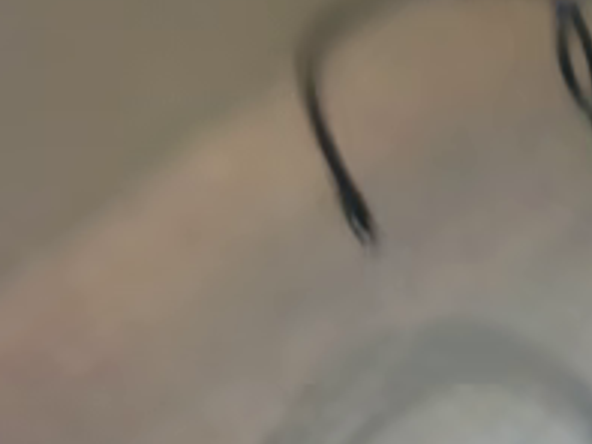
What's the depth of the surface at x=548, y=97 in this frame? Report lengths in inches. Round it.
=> The surface at x=548, y=97 sits about 17 inches away.
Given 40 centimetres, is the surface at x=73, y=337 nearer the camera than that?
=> No
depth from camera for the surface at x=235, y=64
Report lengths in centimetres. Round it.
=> It's 51 centimetres away.
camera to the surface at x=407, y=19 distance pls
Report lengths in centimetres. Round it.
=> 50 centimetres.
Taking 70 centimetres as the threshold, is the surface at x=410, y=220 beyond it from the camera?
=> No
